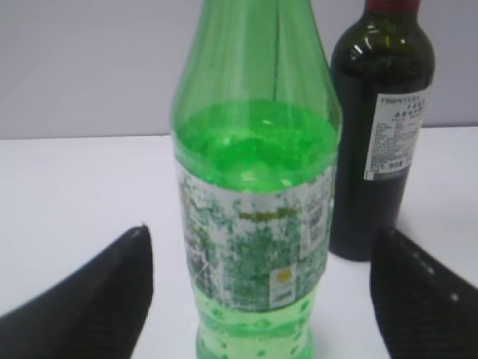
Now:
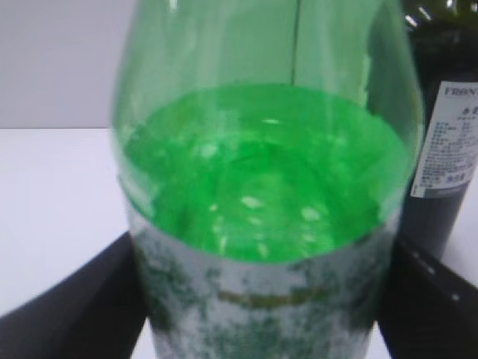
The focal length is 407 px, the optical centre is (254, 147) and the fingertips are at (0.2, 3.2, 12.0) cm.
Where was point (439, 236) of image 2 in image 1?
[390, 212]
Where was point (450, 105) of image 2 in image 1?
[385, 110]
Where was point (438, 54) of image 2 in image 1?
[376, 74]
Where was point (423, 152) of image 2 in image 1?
[369, 145]
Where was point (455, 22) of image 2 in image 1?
[387, 51]
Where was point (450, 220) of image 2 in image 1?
[397, 199]
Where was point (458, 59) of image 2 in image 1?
[390, 77]
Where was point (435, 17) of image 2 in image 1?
[373, 47]
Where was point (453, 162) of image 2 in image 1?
[392, 152]
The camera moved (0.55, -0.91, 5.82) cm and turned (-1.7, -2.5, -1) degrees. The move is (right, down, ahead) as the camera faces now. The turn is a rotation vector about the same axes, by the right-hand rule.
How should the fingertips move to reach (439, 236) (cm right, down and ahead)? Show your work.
In image 1: (390, 212)
Lens distortion: small
Without the rotation = (390, 212) rotated by (1.7, 2.5, 1) degrees = (408, 203)
Disparity in y = 203 - 236 = -33 px
Pixels from centre = 203 - 147 = 56 px
Depth = (focal length × move down - pixels from centre × move ahead) / disparity = (407 × (-0.91) - 56 × 5.82) / (-33) = (-370.37 - 325.92) / (-33) = -696.29 / (-33) = 21.1 cm
Right of the camera = (x - centre x) × depth / focal length = (439 - 254) × 21.1 / 407 = 9.6 cm
Down from the camera = (y - centre y) × depth / focal length = (236 - 147) × 21.1 / 407 = 4.6 cm
Offset = (right, down, depth) - fingertips = (9.6, 4.6, 21.1) - (0.2, 3.2, 12.0) = (9.4, 1.4, 9.1) cm
If I closed now, would that point be between the fingertips? no
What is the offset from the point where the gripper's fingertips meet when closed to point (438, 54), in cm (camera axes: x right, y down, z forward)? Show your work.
In image 1: (376, 74)
Lens distortion: small
Without the rotation = (376, 74) rotated by (1.7, 2.5, 1) degrees = (398, 63)
Disparity in x = 398 - 438 = -40 px
Pixels from centre = 398 - 254 = 144 px
Depth = (focal length × move right - pixels from centre × move ahead) / disparity = (407 × 0.55 - 144 × 5.82) / (-40) = (223.85 - 838.08) / (-40) = -614.23 / (-40) = 15.4 cm
Right of the camera = (x - centre x) × depth / focal length = (438 - 254) × 15.4 / 407 = 7.0 cm
Down from the camera = (y - centre y) × depth / focal length = (54 - 147) × 15.4 / 407 = -3.5 cm
Offset = (right, down, depth) - fingertips = (7.0, -3.5, 15.4) - (0.2, 3.2, 12.0) = (6.8, -6.7, 3.4) cm
If I closed now, would that point be between the fingertips? no
